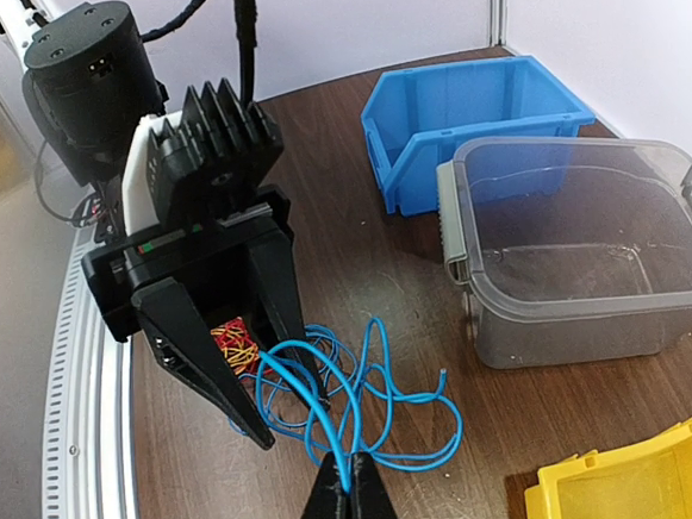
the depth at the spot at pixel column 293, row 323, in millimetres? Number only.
165
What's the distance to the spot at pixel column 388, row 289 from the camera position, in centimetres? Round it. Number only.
40
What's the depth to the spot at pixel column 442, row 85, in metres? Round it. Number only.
0.46
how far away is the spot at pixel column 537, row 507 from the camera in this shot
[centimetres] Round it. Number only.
22
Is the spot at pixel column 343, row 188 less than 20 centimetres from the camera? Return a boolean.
False
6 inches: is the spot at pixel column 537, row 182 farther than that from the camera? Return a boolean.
True
